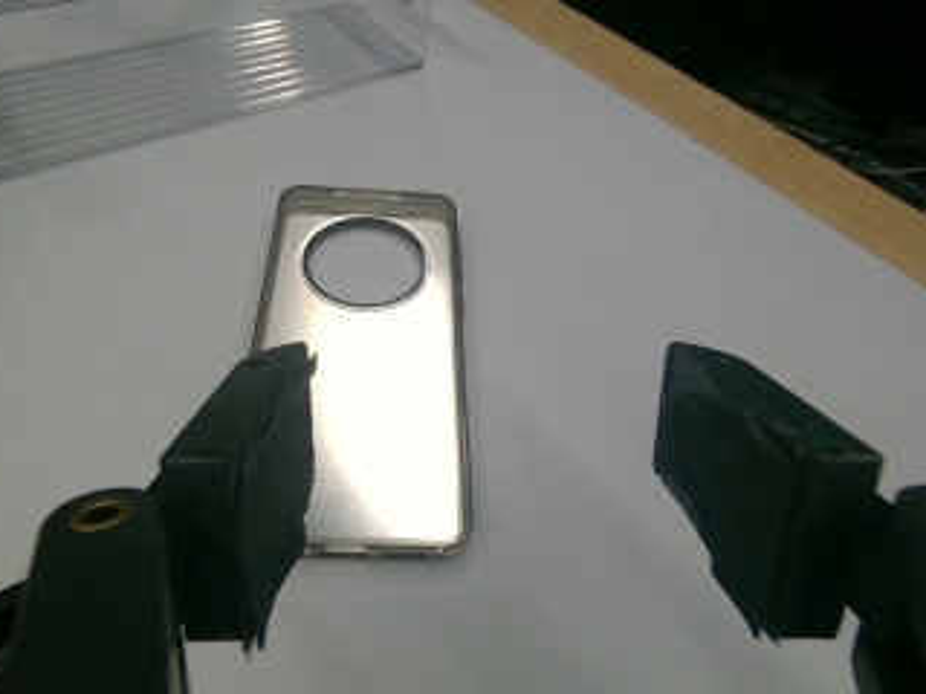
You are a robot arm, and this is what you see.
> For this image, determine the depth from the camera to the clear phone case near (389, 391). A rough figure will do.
23 centimetres.
